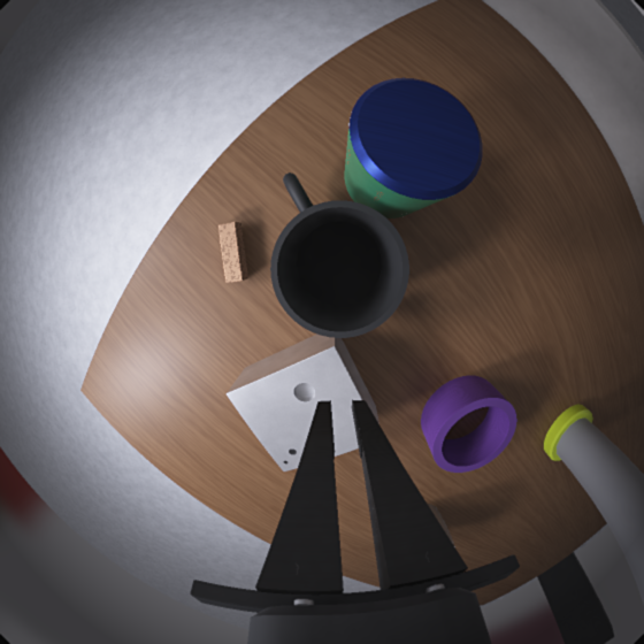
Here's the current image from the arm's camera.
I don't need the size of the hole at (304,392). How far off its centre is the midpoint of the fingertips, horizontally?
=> 0.037 metres
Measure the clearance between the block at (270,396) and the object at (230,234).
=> 0.075 metres
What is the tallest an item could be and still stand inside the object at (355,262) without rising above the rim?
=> 0.070 metres
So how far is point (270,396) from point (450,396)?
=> 0.168 metres
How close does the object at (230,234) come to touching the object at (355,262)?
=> 0.041 metres
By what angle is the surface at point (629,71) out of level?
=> 90 degrees
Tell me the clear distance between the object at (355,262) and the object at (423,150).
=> 0.008 metres
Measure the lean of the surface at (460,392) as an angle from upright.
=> 0 degrees
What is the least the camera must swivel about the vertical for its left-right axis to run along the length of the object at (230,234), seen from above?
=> 84 degrees
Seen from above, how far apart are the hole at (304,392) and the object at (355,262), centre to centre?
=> 0.099 metres
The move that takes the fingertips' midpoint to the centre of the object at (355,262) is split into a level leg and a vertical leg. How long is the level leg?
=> 0.070 metres
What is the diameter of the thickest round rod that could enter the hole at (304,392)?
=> 0.017 metres
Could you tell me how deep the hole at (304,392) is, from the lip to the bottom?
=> 0.006 metres
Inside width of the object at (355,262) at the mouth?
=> 0.078 metres
